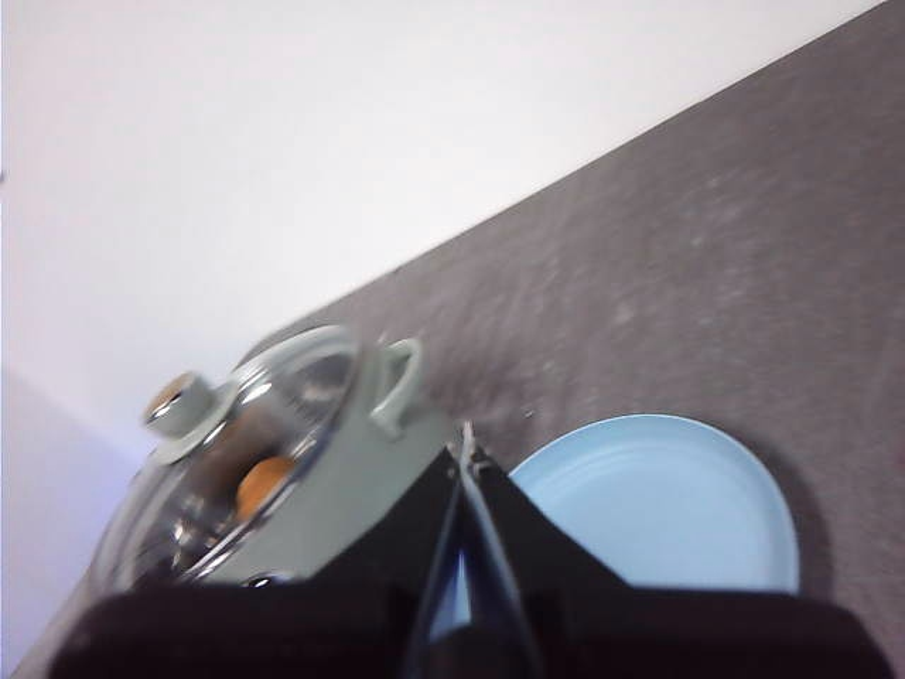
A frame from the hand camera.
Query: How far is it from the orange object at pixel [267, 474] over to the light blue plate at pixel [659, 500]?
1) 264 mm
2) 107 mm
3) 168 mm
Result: 1
